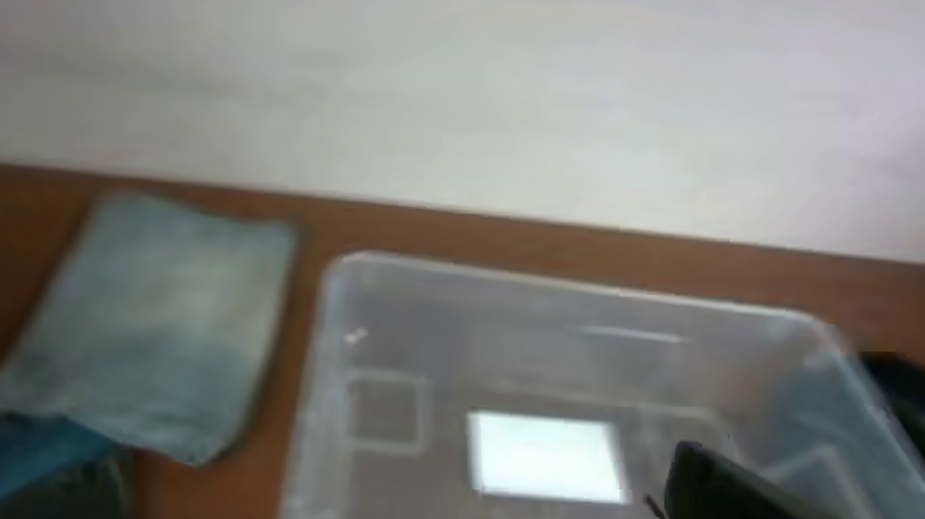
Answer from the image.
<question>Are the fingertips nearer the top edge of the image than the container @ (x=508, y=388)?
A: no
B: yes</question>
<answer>A</answer>
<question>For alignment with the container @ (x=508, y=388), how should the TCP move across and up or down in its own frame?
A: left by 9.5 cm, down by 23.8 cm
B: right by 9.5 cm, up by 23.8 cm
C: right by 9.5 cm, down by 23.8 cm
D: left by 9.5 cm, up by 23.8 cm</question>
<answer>C</answer>
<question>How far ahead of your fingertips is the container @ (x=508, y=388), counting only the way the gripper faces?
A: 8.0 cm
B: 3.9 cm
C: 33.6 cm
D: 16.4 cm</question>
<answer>C</answer>
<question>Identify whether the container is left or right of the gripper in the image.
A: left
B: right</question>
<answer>B</answer>
